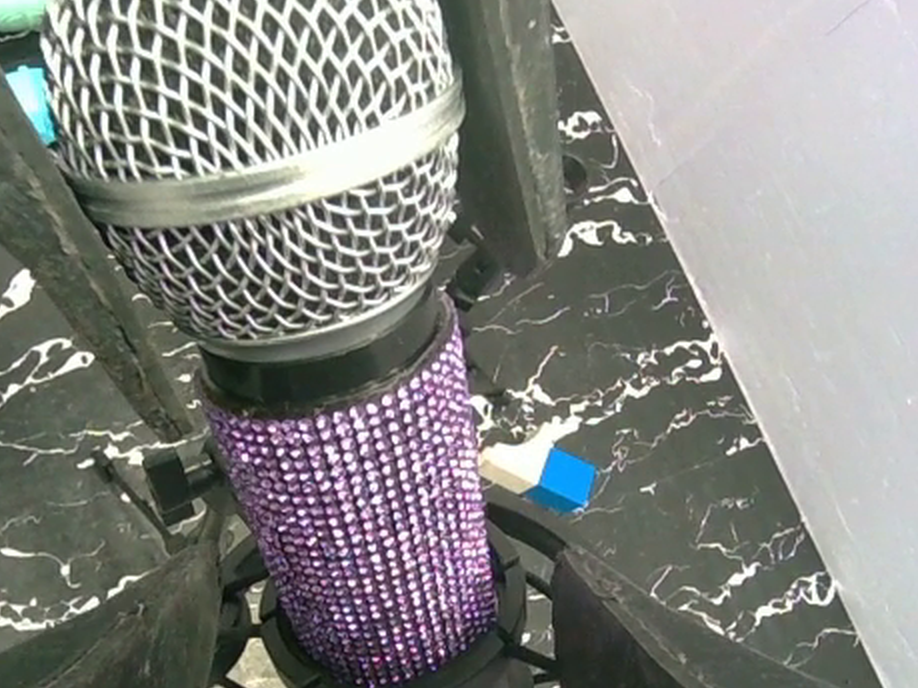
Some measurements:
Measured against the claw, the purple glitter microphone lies left.
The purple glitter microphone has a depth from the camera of 8.2 centimetres.
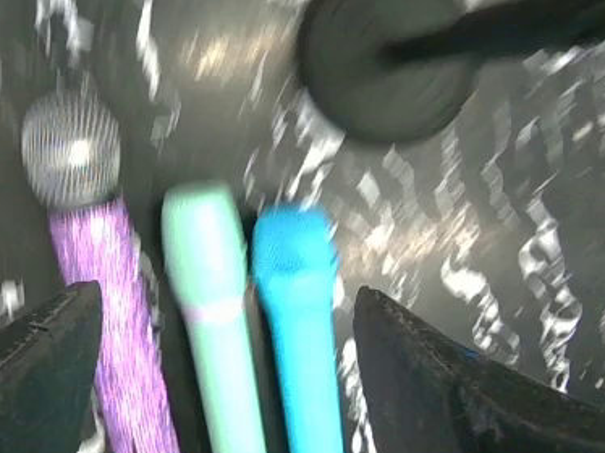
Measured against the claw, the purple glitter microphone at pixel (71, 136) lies left.
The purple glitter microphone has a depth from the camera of 30.9 centimetres.
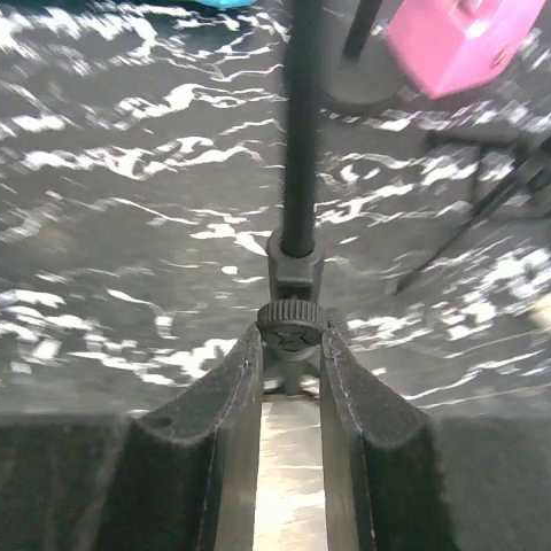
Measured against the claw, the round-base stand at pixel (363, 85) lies right.
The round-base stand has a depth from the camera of 39.7 centimetres.
